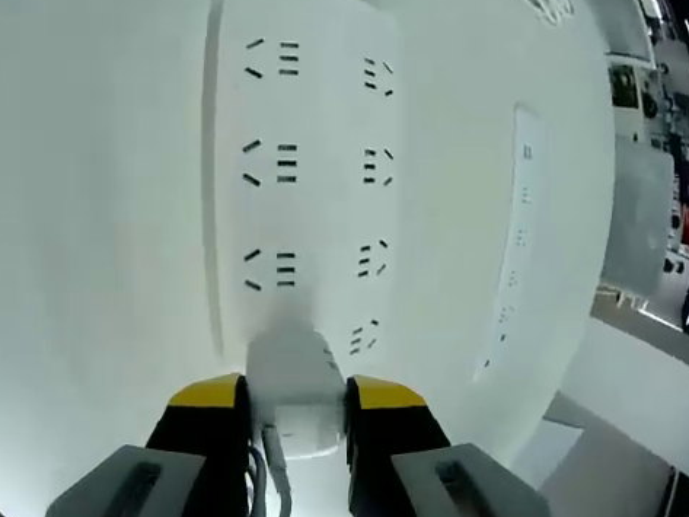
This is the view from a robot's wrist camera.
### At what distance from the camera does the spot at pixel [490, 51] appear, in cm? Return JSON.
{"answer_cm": 19.8}

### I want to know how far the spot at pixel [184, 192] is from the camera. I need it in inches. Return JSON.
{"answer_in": 4.8}

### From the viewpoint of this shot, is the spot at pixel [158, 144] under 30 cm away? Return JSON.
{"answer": true}

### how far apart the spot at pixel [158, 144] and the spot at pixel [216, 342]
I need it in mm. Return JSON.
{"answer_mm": 105}

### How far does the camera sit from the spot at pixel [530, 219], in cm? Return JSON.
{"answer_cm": 28.4}

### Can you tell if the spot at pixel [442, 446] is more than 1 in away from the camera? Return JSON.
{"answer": true}

